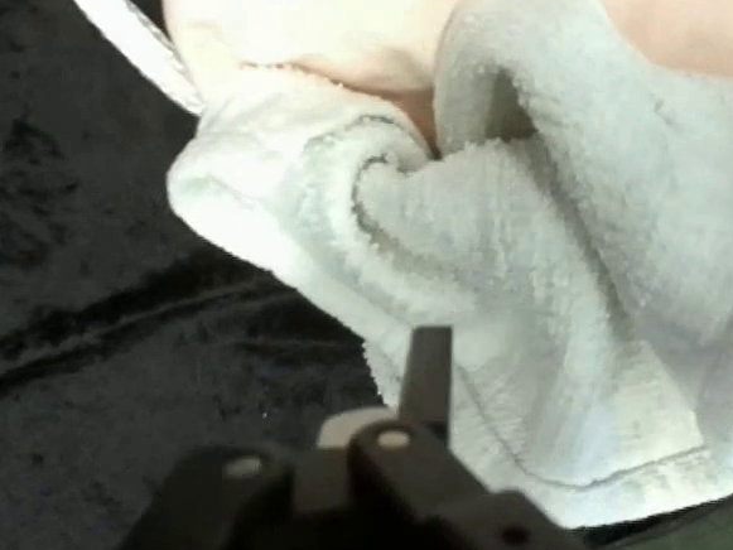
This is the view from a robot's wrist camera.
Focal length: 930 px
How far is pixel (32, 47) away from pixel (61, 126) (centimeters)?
2.6 cm
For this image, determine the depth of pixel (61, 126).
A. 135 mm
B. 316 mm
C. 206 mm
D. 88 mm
B.
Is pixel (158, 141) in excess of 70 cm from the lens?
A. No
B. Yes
A.
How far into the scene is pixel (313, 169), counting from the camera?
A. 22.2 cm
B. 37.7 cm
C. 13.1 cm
A.
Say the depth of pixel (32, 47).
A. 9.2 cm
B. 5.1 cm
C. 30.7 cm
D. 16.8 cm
C.
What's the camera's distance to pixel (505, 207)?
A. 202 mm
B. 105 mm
A.
